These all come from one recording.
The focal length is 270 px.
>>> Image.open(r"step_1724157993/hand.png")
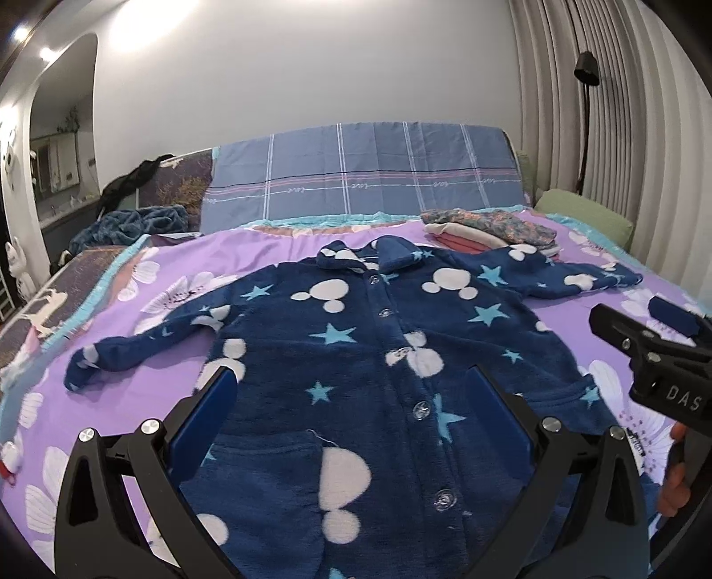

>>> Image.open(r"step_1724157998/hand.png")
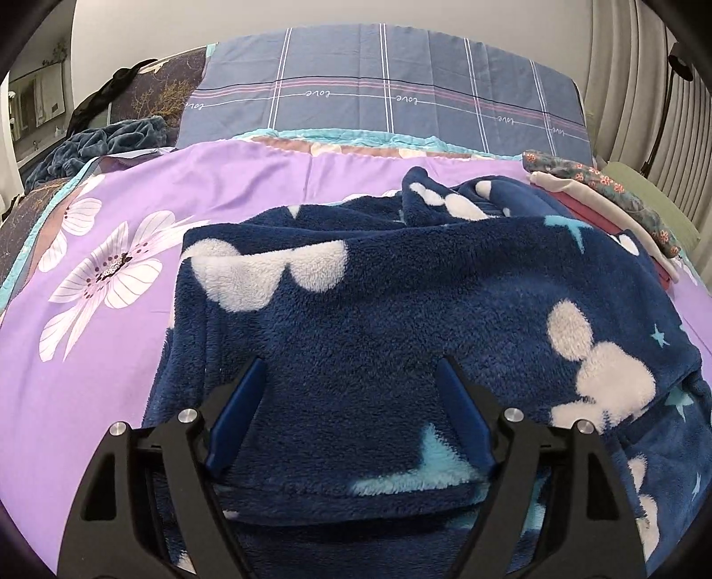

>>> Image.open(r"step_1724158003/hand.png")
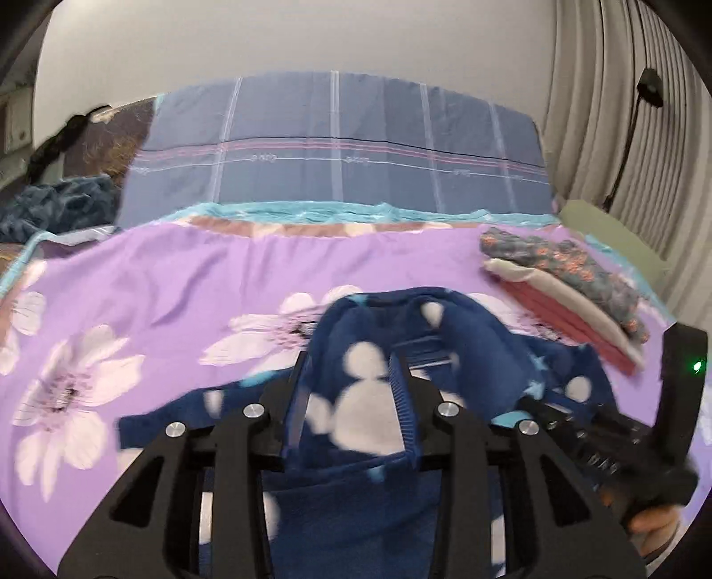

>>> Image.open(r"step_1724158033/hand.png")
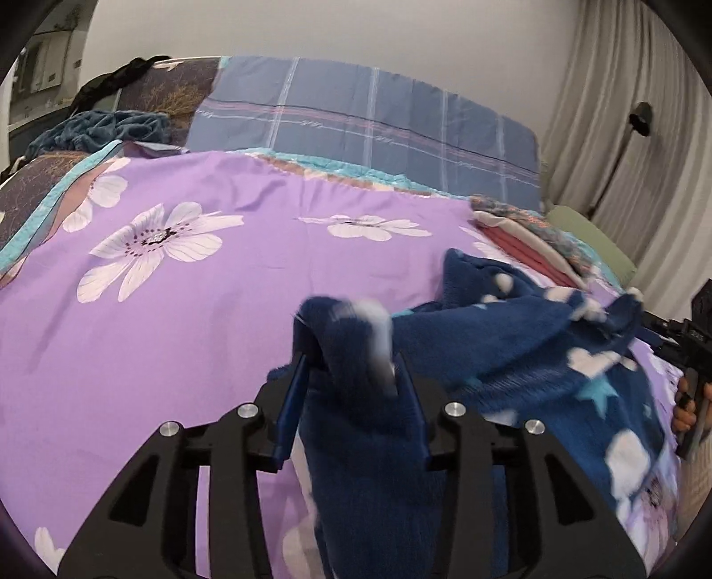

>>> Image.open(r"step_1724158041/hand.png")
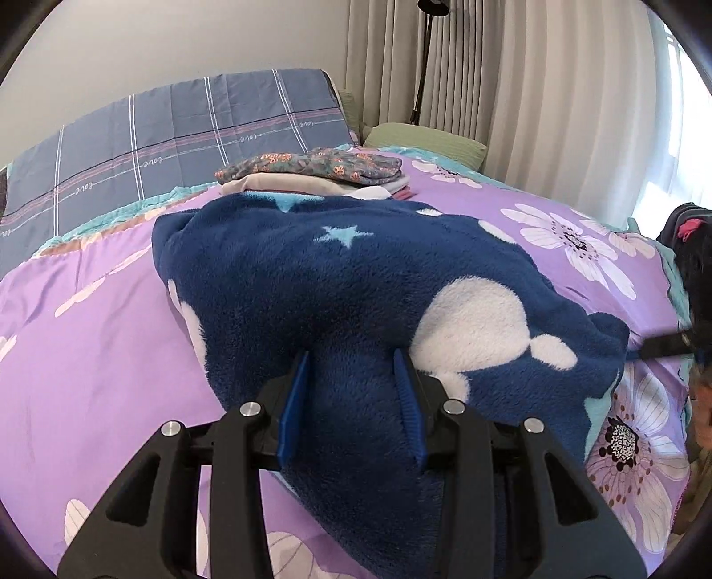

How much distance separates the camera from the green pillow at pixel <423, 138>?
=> 969 mm
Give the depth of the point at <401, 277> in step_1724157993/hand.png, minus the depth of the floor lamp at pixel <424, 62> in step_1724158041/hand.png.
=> -475 mm
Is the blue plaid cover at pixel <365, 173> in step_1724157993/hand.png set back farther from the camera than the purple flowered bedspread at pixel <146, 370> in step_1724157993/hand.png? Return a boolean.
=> true
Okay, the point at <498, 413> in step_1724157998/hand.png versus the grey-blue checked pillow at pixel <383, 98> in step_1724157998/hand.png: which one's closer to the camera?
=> the point at <498, 413> in step_1724157998/hand.png
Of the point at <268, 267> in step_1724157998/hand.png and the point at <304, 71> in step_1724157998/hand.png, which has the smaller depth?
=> the point at <268, 267> in step_1724157998/hand.png
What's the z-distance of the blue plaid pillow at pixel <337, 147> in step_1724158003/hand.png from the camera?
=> 677 mm
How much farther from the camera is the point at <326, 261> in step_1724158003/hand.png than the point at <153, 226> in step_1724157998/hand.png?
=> 209 mm
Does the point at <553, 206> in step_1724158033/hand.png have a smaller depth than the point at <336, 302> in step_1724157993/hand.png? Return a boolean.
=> false
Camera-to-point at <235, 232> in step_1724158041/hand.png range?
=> 148 mm
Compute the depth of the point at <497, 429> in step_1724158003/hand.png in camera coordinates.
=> 67 mm
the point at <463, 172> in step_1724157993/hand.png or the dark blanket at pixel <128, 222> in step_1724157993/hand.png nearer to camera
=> the dark blanket at pixel <128, 222> in step_1724157993/hand.png
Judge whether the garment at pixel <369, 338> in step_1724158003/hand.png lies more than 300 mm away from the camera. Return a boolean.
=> false
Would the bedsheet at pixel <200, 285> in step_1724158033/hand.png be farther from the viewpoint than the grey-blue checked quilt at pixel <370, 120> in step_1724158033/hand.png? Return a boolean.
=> false
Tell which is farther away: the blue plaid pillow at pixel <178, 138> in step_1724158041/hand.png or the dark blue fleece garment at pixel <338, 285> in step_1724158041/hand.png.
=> the blue plaid pillow
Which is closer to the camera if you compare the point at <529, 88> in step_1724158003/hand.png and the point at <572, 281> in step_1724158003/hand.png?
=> the point at <572, 281> in step_1724158003/hand.png
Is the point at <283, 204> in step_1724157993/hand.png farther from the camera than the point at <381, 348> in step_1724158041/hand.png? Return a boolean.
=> true
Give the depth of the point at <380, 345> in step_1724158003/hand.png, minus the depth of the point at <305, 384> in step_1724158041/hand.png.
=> 110 mm
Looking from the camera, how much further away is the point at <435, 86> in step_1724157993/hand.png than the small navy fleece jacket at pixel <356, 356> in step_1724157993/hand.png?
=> 835 mm
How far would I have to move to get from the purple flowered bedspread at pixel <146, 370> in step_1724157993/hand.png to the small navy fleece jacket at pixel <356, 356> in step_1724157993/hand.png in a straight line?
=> 289 mm
